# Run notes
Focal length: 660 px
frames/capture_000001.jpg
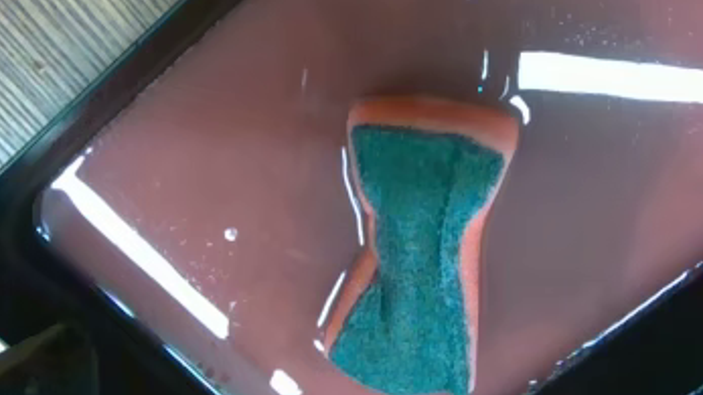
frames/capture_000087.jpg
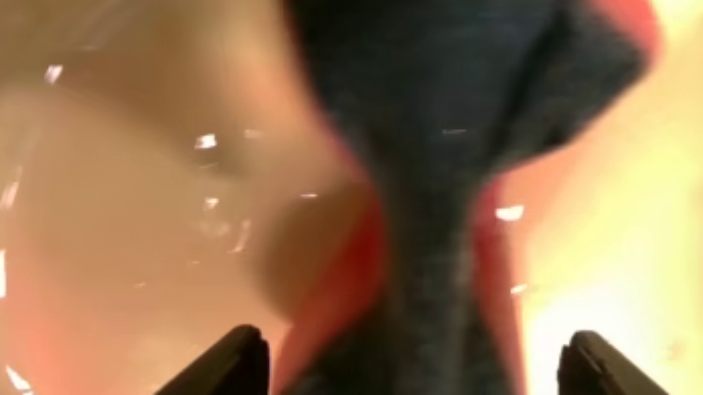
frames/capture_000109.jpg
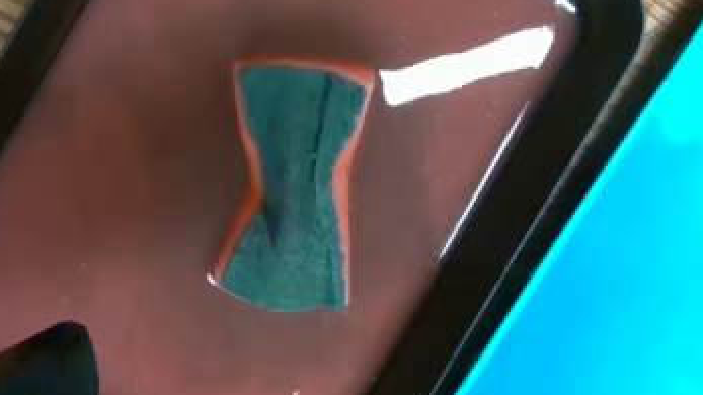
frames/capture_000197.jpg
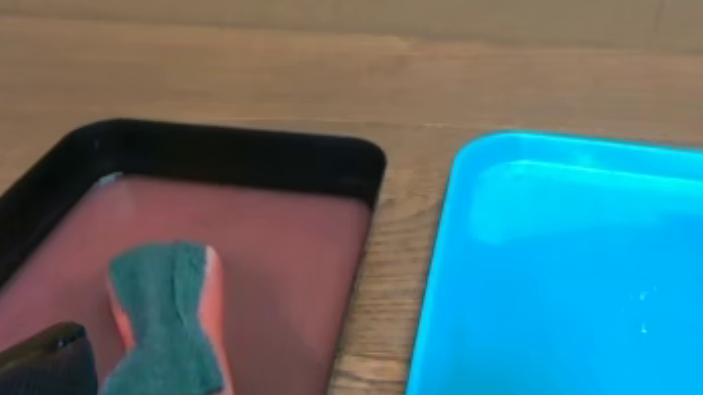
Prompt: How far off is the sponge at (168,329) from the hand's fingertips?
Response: about 8.3 inches

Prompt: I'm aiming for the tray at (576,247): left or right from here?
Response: right

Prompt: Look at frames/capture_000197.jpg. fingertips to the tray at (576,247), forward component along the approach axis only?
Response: about 8.9 inches

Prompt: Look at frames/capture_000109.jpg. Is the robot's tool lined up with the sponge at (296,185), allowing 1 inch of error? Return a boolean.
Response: false

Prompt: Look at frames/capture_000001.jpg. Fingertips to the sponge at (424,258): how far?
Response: about 4.2 inches

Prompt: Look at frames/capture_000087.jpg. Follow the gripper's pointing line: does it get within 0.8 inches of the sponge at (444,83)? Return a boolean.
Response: false

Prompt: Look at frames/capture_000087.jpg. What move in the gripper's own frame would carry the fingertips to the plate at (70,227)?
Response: 2.3 inches left, 0.2 inches up and 0.9 inches forward

